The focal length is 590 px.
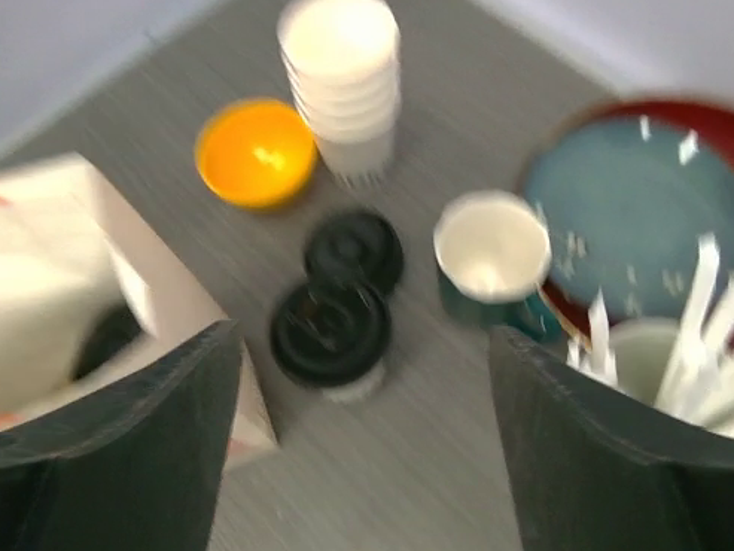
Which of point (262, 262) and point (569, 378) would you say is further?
point (262, 262)

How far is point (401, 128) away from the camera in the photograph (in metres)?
0.617

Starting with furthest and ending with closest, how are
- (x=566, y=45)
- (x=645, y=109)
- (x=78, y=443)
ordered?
(x=566, y=45) > (x=645, y=109) > (x=78, y=443)

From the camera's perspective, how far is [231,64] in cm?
67.3

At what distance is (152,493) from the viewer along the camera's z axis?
0.299 ft

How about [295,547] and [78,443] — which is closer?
[78,443]

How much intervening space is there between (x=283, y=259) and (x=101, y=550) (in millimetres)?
496

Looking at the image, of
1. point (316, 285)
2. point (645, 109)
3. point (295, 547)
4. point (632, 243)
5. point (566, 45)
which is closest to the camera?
point (316, 285)

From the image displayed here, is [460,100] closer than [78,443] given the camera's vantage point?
No

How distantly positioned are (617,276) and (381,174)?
239 mm

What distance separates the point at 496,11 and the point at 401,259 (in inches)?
13.69

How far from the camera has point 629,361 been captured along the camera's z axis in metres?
0.363

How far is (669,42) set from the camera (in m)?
0.562

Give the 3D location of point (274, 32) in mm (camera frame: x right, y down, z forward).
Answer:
(-109, -289, 689)

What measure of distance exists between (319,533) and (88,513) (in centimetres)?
43.0

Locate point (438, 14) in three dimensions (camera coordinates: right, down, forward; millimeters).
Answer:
(84, -308, 680)

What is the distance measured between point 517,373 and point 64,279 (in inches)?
13.25

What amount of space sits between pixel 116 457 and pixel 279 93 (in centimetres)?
61.8

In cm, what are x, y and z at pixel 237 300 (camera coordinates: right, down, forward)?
(-12.2, 2.3, 55.2)

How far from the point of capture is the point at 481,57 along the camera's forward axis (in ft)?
2.126

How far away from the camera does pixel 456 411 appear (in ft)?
1.619

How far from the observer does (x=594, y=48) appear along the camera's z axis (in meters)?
0.631

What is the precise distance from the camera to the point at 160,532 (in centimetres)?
9.4
